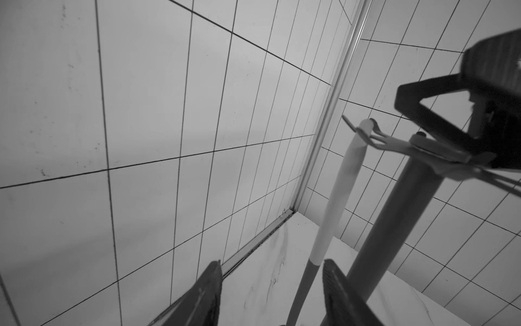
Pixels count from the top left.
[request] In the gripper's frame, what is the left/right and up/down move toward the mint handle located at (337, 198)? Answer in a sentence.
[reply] Shift it 1.9 inches to the right and 0.4 inches up.
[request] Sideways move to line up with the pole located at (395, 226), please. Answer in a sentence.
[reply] It comes to 3.1 inches to the right.
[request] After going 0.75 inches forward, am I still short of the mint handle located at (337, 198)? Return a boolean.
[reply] True
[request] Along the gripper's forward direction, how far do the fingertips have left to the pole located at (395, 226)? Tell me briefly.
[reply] 1.0 inches ahead.
